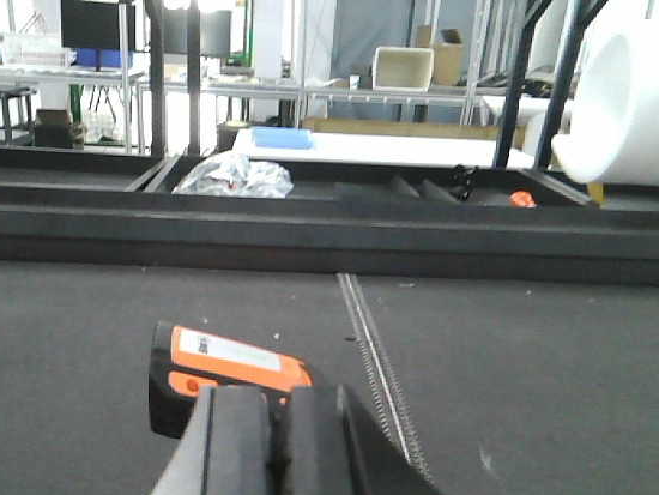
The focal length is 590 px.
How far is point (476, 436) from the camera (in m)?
0.543
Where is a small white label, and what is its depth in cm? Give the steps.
Pixel: (194, 342)
Endpoints: (180, 339), (279, 360)
Size in pixels = √((279 - 180)² + (360 - 339)²) = 101 px
Real size ≈ 5.6 cm
Distance = focal length × real size / size in pixels = 590 × 5.6 / 101 = 32.7 cm
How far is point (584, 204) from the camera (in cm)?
148.6
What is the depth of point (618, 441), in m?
0.546
